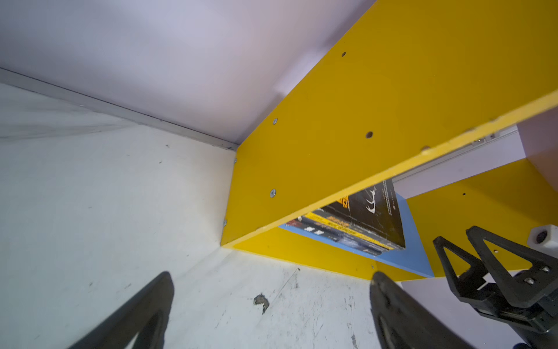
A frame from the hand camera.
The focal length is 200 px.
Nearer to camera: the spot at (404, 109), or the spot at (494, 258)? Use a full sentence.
Between the spot at (404, 109) and the spot at (494, 258), the one more in the foreground is the spot at (404, 109).
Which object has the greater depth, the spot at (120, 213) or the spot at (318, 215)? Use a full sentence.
Comparing the spot at (318, 215) and the spot at (120, 213), the more distant object is the spot at (120, 213).
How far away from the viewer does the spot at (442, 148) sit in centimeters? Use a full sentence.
The spot at (442, 148) is at a depth of 12.6cm.
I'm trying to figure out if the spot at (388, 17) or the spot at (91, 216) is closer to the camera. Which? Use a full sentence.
Weighing the spot at (388, 17) against the spot at (91, 216) for camera distance, the nearer is the spot at (388, 17).
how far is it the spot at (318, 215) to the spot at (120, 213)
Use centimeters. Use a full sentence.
In the real scene, the spot at (318, 215) and the spot at (120, 213) are separated by 25.7cm, point to point.
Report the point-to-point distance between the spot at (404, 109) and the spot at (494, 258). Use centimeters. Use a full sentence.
Taking depth into account, the spot at (404, 109) and the spot at (494, 258) are 22.8cm apart.
